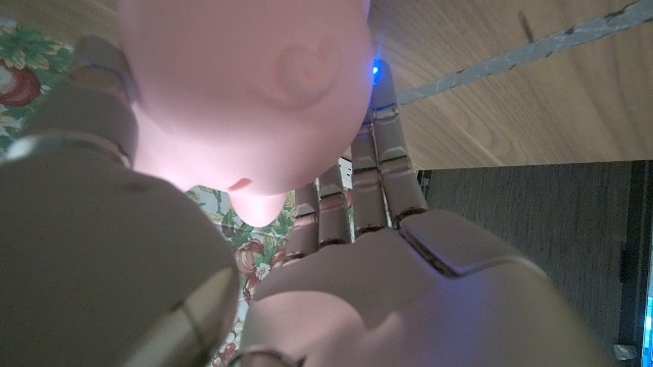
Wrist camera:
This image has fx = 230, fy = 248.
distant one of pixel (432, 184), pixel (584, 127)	pixel (432, 184)
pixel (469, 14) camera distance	14.6 cm
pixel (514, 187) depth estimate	131.0 cm
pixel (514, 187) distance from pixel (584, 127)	138.9 cm
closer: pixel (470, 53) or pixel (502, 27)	pixel (502, 27)
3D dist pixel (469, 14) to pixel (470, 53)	3.3 cm
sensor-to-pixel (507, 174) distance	135.2 cm
